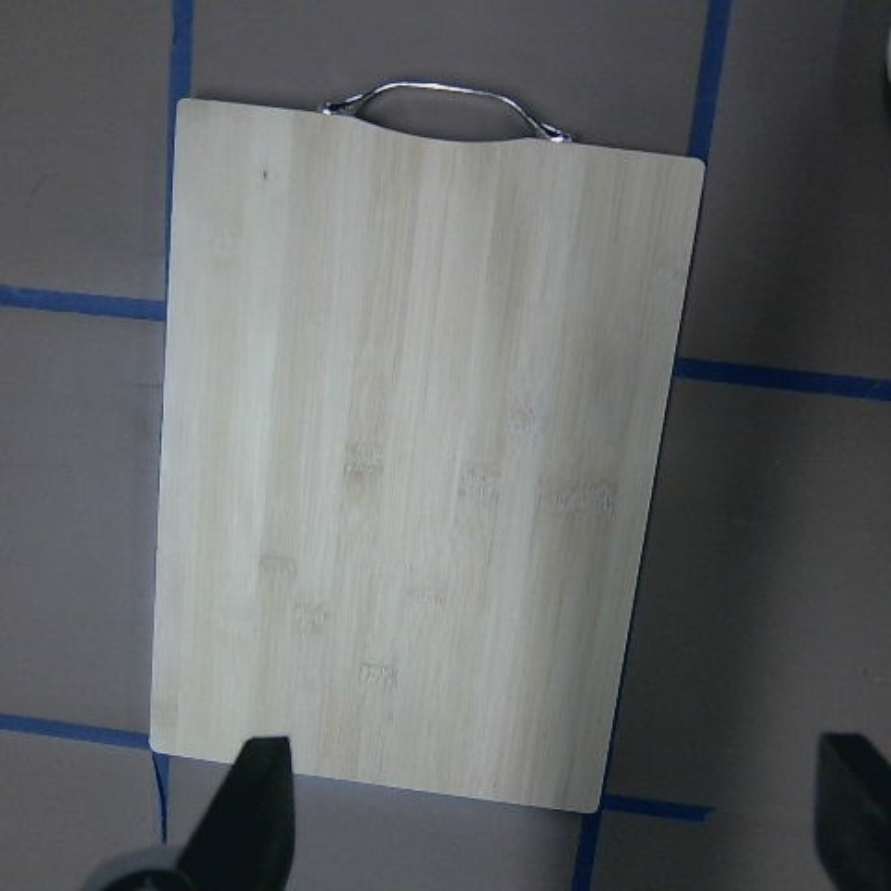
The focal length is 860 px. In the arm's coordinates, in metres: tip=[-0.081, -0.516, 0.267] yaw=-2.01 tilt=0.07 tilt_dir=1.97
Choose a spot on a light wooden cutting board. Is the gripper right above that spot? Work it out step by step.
Light wooden cutting board: at (424, 329)
Going straight down, the gripper lands at: (536, 475)
Offset right in the image: about -0.052 m
Offset up in the image: about 0.072 m
Image right, in the arm's axes = (cos(yaw), sin(yaw)) = (cos(-2.01), sin(-2.01)) = (-0.425, -0.905)
Image up, in the arm's axes = (-sin(yaw), cos(yaw)) = (0.905, -0.425)
Move = offset right * image right + offset up * image up = -0.052 * (-0.425, -0.905) + 0.072 * (0.905, -0.425) = (0.087, 0.016) m
New position = tip + move = (-0.081, -0.516) + (0.087, 0.016) = (0.006, -0.500) m
Distance to move = sqrt(0.087^2 + 0.016^2) = 0.088 m
Lined up (within 0.02 m)? 0.088 >= 0.02, so no
